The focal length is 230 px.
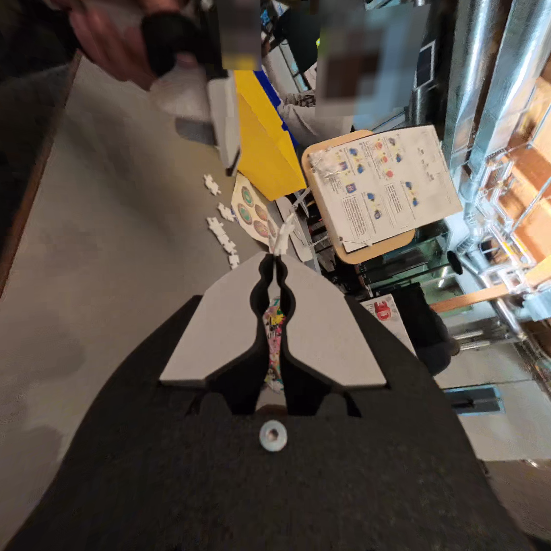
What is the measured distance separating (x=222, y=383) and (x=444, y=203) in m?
0.83

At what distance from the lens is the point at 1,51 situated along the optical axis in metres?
0.21

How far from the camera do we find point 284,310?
4.02 inches

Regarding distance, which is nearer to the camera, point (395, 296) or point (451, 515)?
point (451, 515)

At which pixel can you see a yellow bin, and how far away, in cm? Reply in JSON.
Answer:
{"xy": [265, 149], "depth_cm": 46.0}

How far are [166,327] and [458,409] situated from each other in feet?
6.58

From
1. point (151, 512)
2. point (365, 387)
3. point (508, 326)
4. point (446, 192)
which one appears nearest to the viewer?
point (151, 512)

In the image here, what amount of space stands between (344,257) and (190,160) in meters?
0.42

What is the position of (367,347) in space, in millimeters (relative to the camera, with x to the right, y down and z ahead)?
(29, 23, 73)

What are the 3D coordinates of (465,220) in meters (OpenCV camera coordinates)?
(3.742, -1.083, 4.557)

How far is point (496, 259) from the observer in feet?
15.11

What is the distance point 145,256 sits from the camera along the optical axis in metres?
0.22

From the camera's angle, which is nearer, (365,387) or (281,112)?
(365,387)

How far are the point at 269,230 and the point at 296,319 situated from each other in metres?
0.47

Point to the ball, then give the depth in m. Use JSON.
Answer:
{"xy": [274, 334], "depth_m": 0.322}

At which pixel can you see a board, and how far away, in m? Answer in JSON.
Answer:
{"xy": [381, 190], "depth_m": 0.631}

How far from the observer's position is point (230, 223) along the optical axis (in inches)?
15.42

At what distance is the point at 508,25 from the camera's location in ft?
7.45

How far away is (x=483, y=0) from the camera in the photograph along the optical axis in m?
2.37

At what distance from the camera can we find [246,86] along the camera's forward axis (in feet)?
1.74
